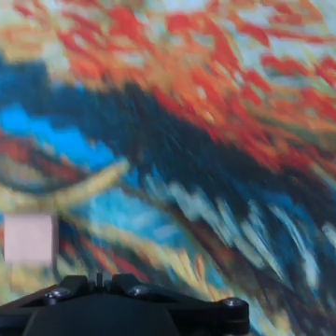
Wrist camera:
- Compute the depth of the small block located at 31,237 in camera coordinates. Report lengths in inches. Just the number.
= 10.2
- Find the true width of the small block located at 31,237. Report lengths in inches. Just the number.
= 1.3
